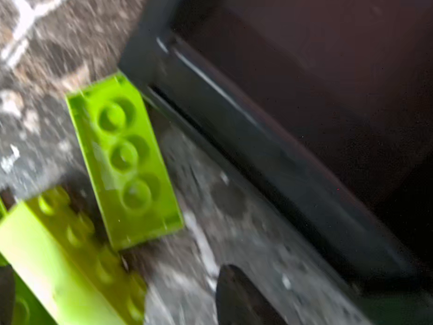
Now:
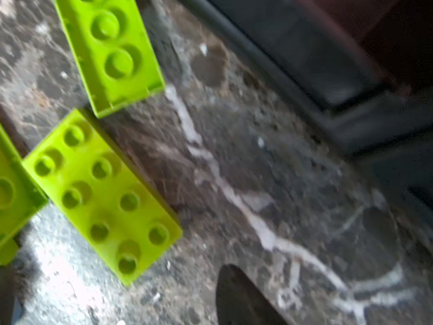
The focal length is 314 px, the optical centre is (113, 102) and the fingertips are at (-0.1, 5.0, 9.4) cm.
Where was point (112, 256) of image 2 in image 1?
out of view
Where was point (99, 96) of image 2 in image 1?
[115, 226]
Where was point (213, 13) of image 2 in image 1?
[227, 164]
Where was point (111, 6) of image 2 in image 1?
[131, 134]
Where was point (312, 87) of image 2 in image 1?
[335, 250]
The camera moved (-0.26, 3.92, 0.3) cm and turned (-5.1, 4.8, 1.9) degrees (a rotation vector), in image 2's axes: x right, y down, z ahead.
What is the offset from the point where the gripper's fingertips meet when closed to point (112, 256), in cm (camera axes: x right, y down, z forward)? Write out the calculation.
Same point in image 1: out of view, so can't triangulate
Depth by eye ≈ 12.3 cm
Right of the camera ≈ 0.0 cm
Down from the camera ≈ 5.7 cm
From the fingertips = (right, down, depth) - fingertips = (0.0, 5.7, 12.3) - (-0.1, 5.0, 9.4) = (0.1, 0.7, 2.9) cm
Between the fingers? no
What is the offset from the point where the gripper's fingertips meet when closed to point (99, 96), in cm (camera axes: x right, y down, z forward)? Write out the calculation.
Same point in image 1: (115, 226)
Lens distortion: small, but non-square pixels can throw off triangulation
Depth by eye ≈ 13.1 cm
Right of the camera = (x - centre x) × depth / focal length = (99 - 113) × 13.1 / 314 = -0.6 cm
Down from the camera = (y - centre y) × depth / focal length = (96 - 102) × 13.1 / 314 = -0.3 cm
From the fingertips = (right, down, depth) - fingertips = (-0.6, -0.3, 13.1) - (-0.1, 5.0, 9.4) = (-0.5, -5.3, 3.7) cm
Between the fingers? no
